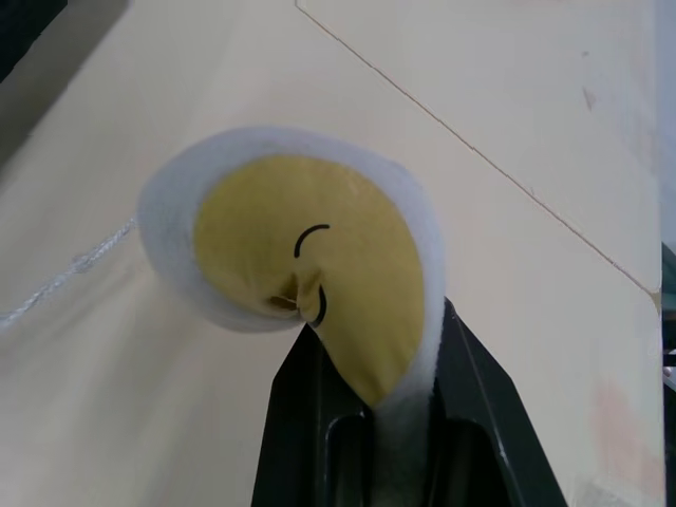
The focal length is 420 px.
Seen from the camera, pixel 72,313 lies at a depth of 0.10 metres.
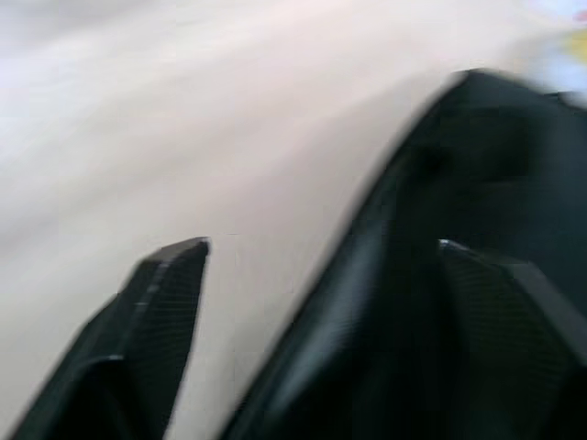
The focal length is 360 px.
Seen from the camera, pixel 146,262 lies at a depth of 0.07 metres.
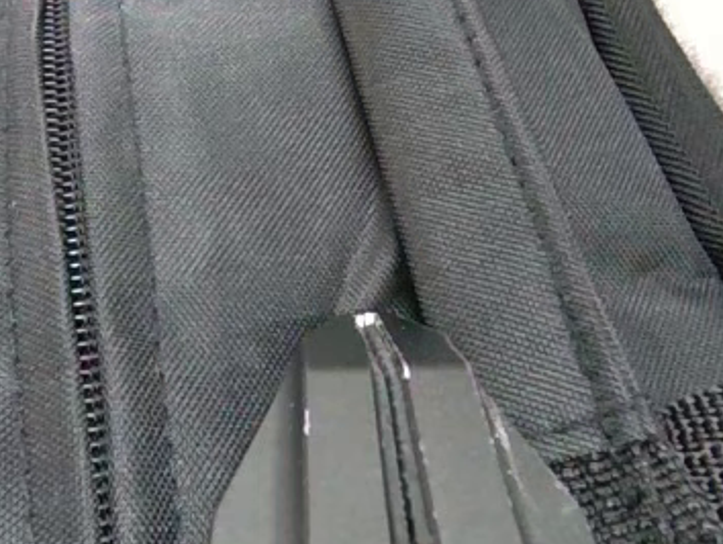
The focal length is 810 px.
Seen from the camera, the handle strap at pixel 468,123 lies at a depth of 0.11 metres.
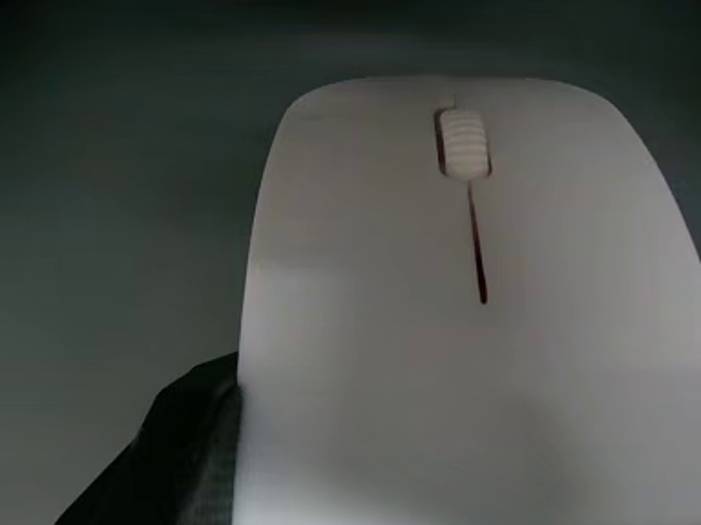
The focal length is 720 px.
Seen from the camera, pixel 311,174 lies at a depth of 0.10 metres.
